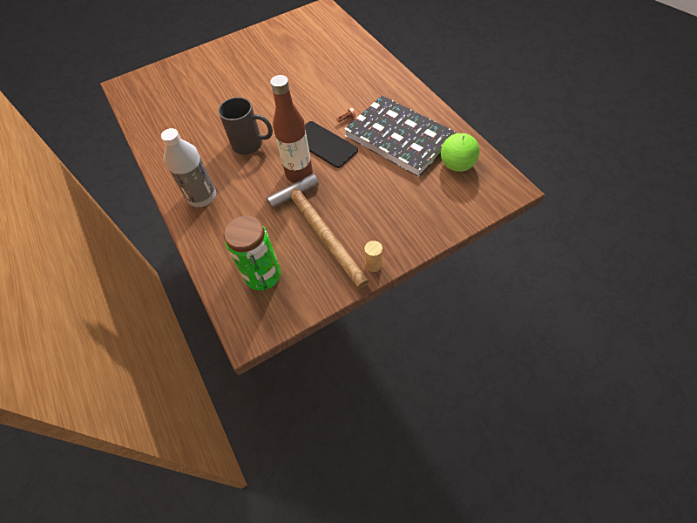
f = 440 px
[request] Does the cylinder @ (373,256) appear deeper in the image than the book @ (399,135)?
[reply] Nope
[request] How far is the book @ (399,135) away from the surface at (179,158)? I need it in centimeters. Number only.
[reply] 45.7
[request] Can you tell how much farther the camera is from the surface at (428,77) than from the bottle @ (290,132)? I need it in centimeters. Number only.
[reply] 153.1
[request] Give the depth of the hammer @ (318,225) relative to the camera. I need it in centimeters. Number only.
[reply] 85.6
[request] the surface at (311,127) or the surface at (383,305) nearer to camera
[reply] surface at (311,127)
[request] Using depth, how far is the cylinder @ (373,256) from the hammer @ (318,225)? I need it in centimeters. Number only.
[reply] 14.2
